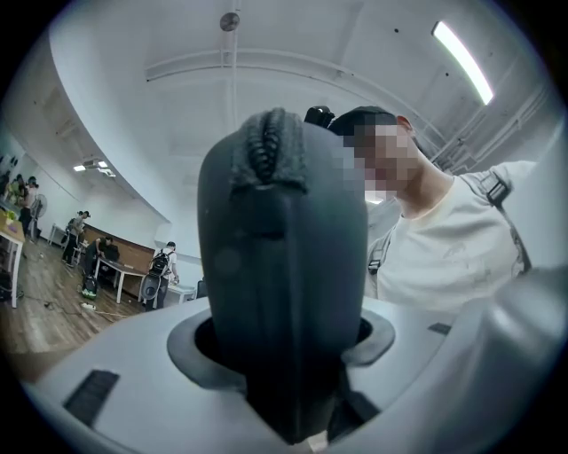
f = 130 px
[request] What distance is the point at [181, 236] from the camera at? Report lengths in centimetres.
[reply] Approximately 275.8cm.
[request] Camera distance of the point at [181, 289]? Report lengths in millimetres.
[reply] It's roughly 2087mm from the lens.
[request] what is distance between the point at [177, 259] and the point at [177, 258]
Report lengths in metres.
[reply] 0.022m or so.
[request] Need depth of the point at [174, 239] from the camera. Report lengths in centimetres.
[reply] That's 267.9cm.
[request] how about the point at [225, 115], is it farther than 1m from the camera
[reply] yes
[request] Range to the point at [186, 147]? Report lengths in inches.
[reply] Its depth is about 87.9in.
